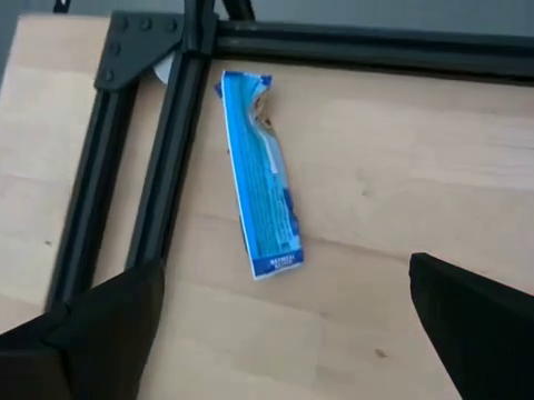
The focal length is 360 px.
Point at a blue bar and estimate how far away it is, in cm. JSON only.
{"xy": [261, 171], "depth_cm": 22.0}
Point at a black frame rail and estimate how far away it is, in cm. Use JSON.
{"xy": [167, 158], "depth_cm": 24.4}
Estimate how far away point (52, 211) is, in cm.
26.3
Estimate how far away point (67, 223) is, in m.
0.25
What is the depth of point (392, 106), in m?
0.23
